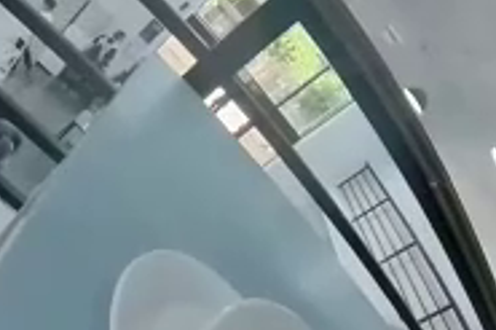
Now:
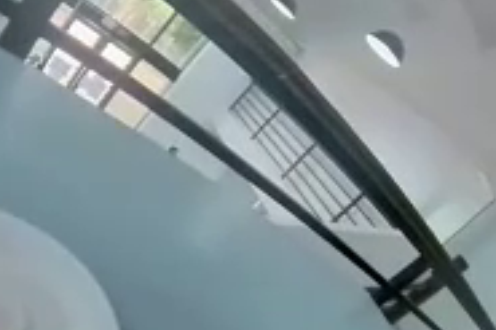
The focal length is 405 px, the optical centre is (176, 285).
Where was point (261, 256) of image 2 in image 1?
out of view
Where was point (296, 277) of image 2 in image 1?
out of view
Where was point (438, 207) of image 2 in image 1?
out of view
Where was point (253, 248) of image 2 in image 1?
out of view
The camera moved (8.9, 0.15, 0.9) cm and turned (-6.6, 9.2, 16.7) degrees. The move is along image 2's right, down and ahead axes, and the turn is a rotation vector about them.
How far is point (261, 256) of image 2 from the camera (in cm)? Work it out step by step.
Match in image 1: out of view, so can't triangulate
Depth ≈ 63.6 cm
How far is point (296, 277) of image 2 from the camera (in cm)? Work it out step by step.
Match in image 1: out of view, so can't triangulate
Depth ≈ 69.3 cm
